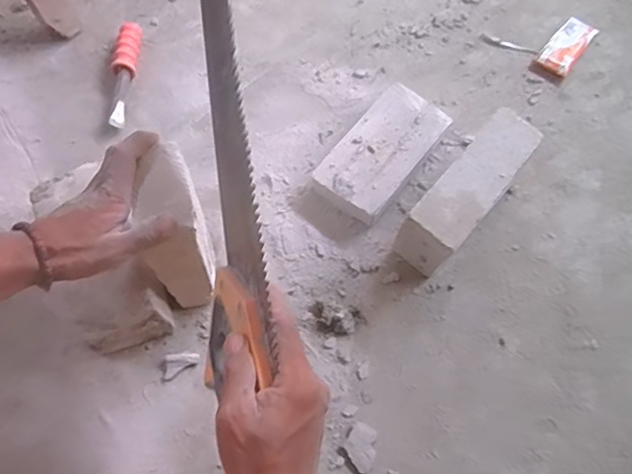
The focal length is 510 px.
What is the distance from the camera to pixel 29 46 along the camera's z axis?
78.3cm

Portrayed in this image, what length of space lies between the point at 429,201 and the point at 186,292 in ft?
0.949

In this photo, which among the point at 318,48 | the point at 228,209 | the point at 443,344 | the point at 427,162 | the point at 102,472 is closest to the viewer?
the point at 228,209

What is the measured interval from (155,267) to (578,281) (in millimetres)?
505

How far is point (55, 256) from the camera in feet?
1.298

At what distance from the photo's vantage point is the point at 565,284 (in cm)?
63.8

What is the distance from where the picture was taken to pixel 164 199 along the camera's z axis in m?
0.448

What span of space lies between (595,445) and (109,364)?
0.538 metres

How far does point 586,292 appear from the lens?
2.084 ft

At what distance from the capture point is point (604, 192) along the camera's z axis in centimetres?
70.6

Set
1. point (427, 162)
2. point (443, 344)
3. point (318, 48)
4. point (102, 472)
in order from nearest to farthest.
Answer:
1. point (102, 472)
2. point (443, 344)
3. point (427, 162)
4. point (318, 48)

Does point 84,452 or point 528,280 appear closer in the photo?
point 84,452

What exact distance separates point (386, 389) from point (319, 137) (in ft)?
1.162

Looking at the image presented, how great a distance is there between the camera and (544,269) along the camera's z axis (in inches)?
25.55

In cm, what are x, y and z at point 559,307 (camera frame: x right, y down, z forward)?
(29.5, 8.6, 62.2)

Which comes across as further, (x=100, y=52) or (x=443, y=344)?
(x=100, y=52)

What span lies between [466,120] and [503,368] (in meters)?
0.360

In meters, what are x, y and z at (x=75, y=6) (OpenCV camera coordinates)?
(-0.380, -0.363, 0.811)

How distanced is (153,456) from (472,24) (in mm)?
778

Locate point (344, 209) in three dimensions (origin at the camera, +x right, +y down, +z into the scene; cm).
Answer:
(3.7, -3.6, 66.8)

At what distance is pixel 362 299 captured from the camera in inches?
24.33

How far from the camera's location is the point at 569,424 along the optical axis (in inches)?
22.14

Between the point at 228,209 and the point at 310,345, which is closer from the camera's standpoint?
the point at 228,209
